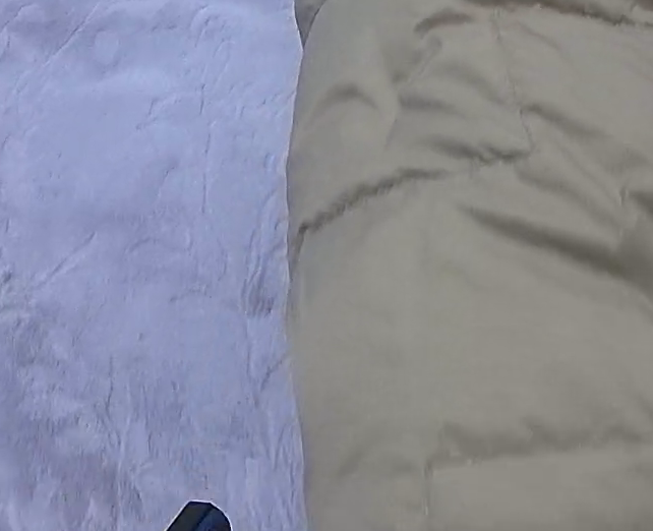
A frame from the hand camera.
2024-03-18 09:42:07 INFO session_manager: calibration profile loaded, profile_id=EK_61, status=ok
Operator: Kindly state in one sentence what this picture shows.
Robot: The picture shows a puffy beige fabric item with stitched seams beside a pale lavender, wrinkled cloth surface, with the tip of a dark object at the bottom edge.
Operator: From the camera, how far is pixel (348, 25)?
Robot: about 0.205 meters
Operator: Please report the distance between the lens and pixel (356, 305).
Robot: about 0.160 meters
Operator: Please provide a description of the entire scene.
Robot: A beige, quilted fabric item with visible seams and creases occupies the right side of the view. To its left lies a soft, wrinkled surface of a pale lavender colour. A small part of a dark object, possibly the gripper, is visible at the bottom edge.
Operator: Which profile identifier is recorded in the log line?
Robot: EK_61
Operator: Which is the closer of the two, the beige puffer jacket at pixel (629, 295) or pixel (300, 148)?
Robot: the beige puffer jacket at pixel (629, 295)
